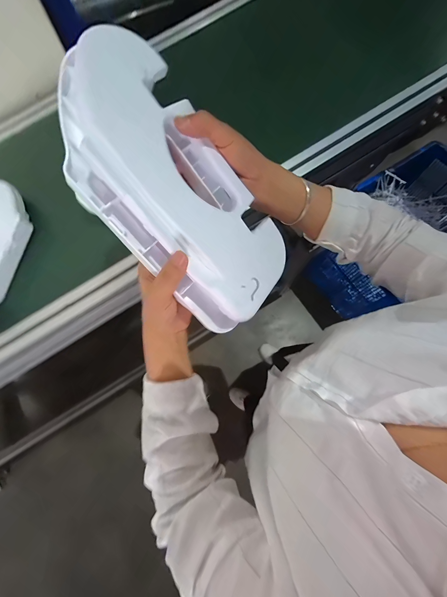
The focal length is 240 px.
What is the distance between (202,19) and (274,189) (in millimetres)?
935

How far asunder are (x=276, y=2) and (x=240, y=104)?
0.339 meters

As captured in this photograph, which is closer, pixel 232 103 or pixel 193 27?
pixel 193 27

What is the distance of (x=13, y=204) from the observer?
0.418 meters

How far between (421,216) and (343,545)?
167.9 centimetres

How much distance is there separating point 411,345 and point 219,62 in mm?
1126

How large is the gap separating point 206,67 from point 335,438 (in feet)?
3.955

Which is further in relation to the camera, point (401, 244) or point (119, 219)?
point (401, 244)

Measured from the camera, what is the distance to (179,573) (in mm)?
229

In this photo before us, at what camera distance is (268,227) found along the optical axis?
0.908 feet

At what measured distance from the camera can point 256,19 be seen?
73.2 cm

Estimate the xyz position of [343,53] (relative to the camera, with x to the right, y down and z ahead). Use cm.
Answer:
(39.9, -81.3, 79.5)

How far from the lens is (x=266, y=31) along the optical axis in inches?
29.81

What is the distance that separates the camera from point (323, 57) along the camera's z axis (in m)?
0.779

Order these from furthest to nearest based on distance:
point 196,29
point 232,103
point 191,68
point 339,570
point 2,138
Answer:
point 232,103
point 191,68
point 196,29
point 2,138
point 339,570

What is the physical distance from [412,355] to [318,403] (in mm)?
98

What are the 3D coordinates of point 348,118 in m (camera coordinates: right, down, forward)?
(0.635, -0.911, 1.215)

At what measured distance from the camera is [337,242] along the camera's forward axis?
0.329 meters

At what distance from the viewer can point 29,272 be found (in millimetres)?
565

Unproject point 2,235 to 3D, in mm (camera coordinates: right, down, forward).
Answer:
(-373, -107, 405)

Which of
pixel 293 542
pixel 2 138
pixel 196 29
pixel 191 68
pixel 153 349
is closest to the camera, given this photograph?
pixel 293 542

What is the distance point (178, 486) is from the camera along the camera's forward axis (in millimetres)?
262
